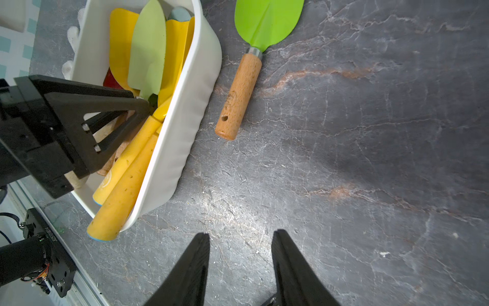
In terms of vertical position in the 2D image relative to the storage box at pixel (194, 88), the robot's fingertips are further down.
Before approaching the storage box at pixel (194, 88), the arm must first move 46 mm left and 62 mm up.
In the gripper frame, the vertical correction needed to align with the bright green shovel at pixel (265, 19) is 120 mm up.
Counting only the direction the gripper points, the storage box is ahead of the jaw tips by 109 mm.
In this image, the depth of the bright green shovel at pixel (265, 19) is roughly 178 mm.
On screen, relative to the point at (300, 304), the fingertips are higher.
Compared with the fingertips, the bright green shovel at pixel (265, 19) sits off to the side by 24 mm right.
